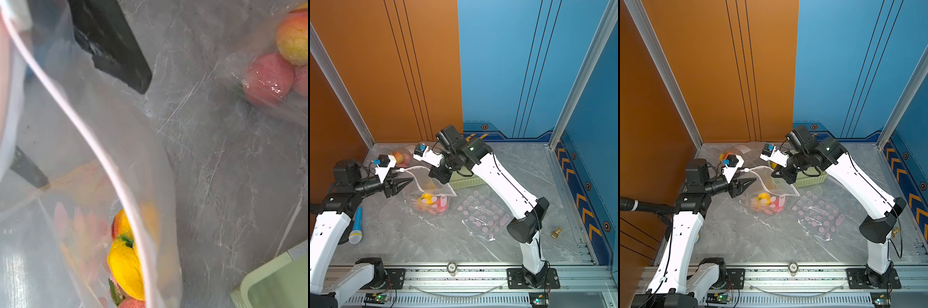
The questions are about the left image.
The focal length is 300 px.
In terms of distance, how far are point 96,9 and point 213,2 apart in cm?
49.5

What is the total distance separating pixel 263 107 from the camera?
475 mm

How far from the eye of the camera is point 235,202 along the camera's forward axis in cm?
42.3

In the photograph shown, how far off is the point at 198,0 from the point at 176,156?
272 millimetres

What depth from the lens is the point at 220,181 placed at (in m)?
0.43

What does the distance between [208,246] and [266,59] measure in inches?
9.70

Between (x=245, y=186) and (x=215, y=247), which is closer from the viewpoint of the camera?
(x=215, y=247)

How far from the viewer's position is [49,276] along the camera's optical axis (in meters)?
0.38

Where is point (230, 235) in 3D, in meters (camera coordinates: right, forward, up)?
(0.100, 0.405, -0.103)

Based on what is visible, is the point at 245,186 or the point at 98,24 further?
the point at 245,186

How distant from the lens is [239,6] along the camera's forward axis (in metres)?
0.55

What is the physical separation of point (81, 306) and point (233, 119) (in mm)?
326

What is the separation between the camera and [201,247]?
398mm

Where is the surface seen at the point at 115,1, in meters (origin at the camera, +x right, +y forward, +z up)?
(-0.014, 0.114, 0.050)

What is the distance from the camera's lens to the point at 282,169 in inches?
17.45

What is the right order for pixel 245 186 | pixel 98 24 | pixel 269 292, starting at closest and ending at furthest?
pixel 98 24 < pixel 269 292 < pixel 245 186

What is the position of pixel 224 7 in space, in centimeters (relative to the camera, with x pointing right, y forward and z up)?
(11.6, 55.2, 22.5)

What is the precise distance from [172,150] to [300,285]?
0.23 meters

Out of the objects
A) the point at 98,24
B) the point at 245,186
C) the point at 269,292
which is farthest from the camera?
the point at 245,186

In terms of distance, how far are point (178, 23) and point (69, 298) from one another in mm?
434

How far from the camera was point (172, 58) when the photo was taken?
51.2cm

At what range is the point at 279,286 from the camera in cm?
37.8
